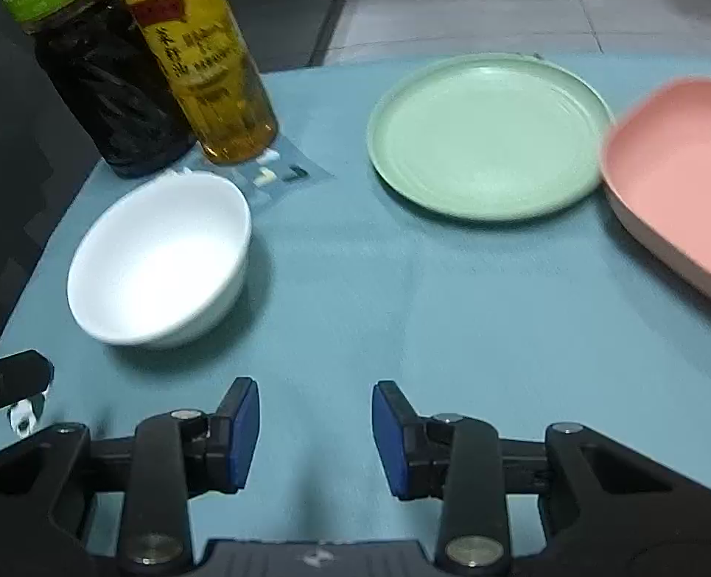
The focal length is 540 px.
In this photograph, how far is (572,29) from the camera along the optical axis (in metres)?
1.20

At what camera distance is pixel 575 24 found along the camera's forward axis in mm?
1214

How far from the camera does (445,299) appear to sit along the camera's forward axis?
0.25 metres

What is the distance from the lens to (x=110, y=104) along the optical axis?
0.31m

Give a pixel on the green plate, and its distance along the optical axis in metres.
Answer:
[490, 135], 0.306 metres

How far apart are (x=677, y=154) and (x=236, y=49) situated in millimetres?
260

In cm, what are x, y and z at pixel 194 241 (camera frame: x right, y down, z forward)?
(-8.7, -2.5, 28.8)

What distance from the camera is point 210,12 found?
0.870 feet

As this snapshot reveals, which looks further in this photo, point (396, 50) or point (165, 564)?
point (396, 50)

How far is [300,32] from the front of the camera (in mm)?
1146

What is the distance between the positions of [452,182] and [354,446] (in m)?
0.15

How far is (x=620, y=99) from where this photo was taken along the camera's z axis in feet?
0.99

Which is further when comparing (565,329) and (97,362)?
(97,362)

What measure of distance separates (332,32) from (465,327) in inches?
54.07

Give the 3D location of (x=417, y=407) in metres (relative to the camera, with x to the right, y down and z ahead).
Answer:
(0.026, 0.050, 0.227)

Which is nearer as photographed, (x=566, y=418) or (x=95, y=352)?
(x=566, y=418)

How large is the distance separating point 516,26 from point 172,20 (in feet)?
4.06

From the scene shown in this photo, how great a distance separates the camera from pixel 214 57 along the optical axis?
0.28 m
